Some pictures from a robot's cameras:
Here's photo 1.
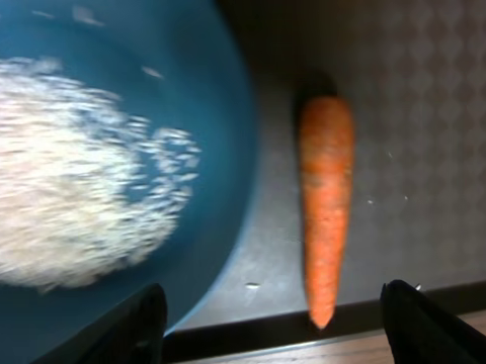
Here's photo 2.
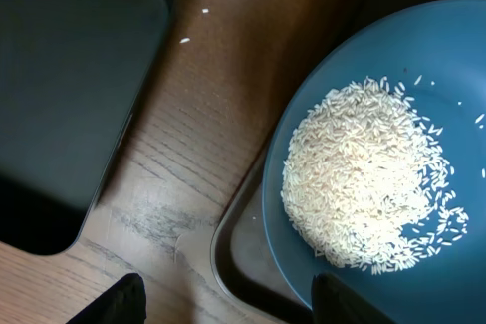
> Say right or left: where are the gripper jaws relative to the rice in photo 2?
left
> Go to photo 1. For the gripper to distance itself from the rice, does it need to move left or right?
right
